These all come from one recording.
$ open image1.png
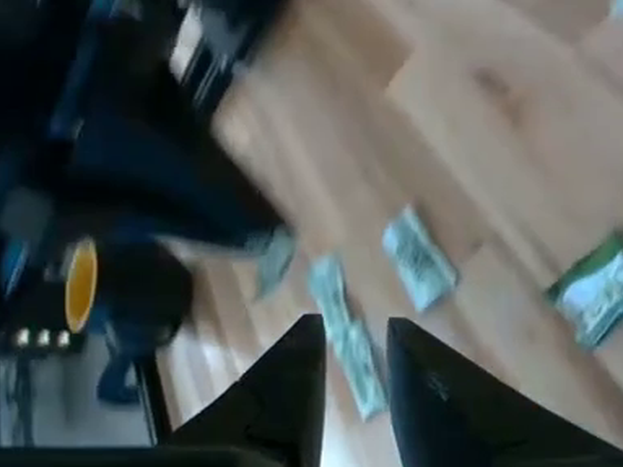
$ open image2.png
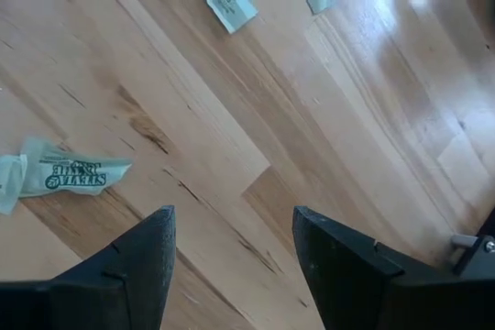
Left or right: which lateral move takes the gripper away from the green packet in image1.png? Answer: Left
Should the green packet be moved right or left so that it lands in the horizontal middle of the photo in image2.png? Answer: Right
